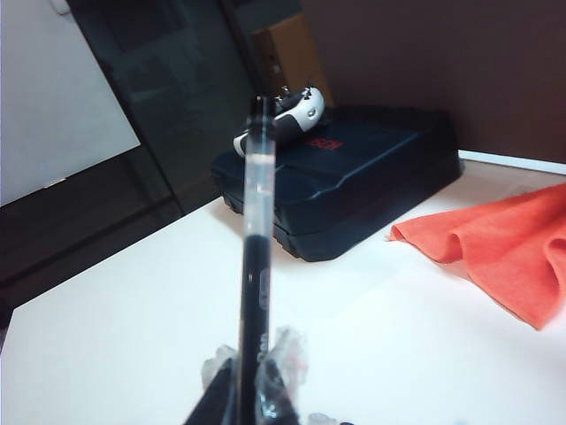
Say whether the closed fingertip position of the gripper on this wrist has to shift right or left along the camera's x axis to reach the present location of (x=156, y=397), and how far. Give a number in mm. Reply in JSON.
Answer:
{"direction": "left", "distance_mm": 121}

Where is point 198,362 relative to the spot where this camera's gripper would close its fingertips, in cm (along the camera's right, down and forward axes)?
(-8.5, 12.1, 32.8)

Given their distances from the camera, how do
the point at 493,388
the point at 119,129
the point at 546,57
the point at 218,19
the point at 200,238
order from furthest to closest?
the point at 218,19
the point at 119,129
the point at 200,238
the point at 546,57
the point at 493,388

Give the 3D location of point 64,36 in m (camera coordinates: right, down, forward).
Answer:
(-1.139, -0.886, 2.051)

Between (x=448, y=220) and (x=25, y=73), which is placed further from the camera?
(x=25, y=73)

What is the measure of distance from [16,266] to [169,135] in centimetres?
114.3

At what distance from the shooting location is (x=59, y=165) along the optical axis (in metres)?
2.170

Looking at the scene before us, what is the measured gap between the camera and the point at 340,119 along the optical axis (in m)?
0.680

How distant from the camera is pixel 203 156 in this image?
2.721 metres

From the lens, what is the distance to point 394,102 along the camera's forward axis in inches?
24.80

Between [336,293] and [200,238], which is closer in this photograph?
[336,293]

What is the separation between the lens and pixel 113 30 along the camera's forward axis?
90.18 inches

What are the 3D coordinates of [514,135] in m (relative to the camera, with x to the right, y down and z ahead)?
(0.270, -0.091, 0.482)

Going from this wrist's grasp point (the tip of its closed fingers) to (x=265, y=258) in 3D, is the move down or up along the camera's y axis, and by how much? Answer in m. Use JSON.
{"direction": "up", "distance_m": 0.025}

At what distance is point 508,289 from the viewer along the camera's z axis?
1.152 ft

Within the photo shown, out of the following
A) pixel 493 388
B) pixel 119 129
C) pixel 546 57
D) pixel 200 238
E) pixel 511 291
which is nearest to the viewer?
pixel 493 388

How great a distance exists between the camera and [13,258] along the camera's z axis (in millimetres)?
2258

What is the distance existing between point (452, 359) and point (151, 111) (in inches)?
97.79

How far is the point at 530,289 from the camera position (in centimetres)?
34.0

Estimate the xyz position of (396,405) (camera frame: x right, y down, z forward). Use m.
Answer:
(0.081, 0.144, 0.302)

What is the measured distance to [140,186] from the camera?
2529mm

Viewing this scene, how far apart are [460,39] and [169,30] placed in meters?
2.363

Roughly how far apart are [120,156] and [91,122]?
0.937 feet

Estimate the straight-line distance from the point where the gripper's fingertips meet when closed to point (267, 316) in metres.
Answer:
0.012

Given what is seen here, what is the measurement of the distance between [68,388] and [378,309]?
0.366 metres

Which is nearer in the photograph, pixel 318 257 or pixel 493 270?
pixel 493 270

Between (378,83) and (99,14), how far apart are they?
7.164 feet
